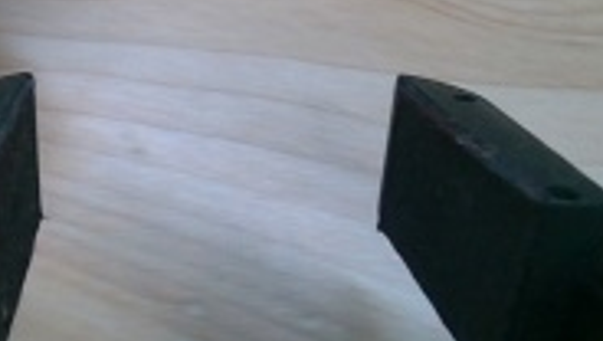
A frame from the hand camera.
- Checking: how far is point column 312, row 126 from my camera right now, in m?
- 0.152 meters, roughly.
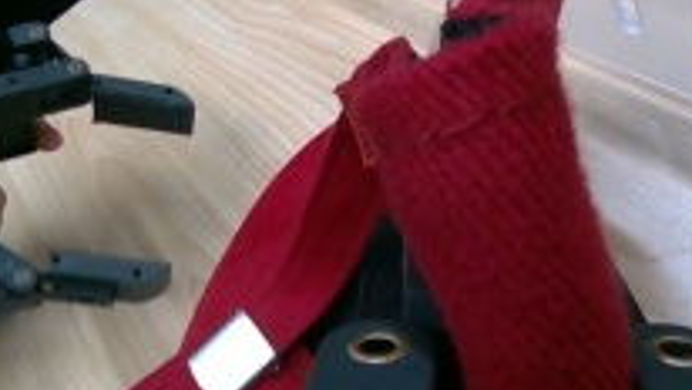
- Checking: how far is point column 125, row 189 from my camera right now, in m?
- 0.386 meters, roughly.
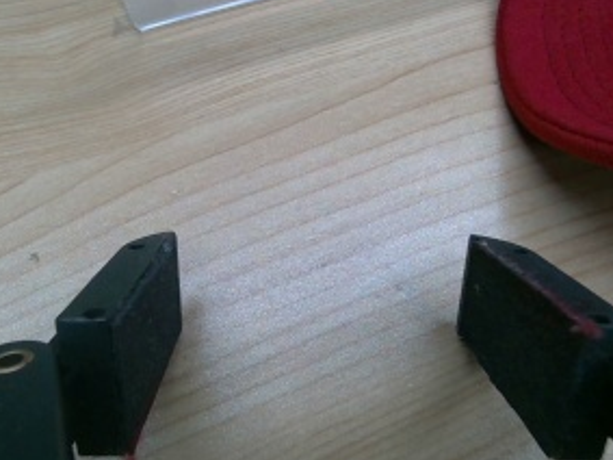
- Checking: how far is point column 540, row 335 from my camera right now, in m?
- 0.090 meters, roughly.
